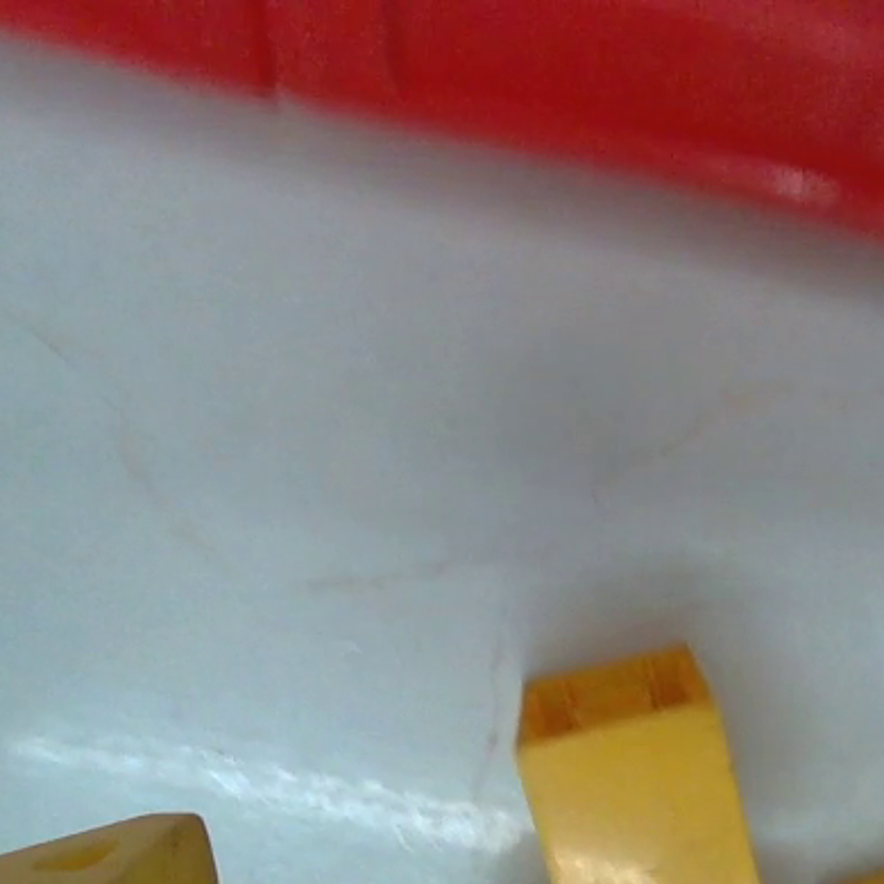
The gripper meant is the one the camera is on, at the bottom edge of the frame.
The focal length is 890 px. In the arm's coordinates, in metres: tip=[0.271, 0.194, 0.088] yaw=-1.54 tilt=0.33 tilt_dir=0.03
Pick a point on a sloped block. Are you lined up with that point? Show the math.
Sloped block: at (633, 783)
Where the gripper would land: (564, 731)
Error right in the picture ≈ 0.011 m
Error up in the picture ≈ -0.008 m
Picture right, in the arm's axes = (cos(yaw), sin(yaw)) = (cos(-1.54), sin(-1.54)) = (0.031, -1.000)
Picture up, in the arm's axes = (-sin(yaw), cos(yaw)) = (1.000, 0.031)
Move = error right * picture right + error up * picture up = 0.011 * (0.031, -1.000) + (-0.008) * (1.000, 0.031) = (-0.008, -0.011) m
Target = tip + move = (0.271, 0.194) + (-0.008, -0.011) = (0.263, 0.183) m
Length of the move = sqrt((-0.008)^2 + (-0.011)^2) = 0.014 m
Lined up (within 0.02 m)? 0.014 < 0.02, so yes
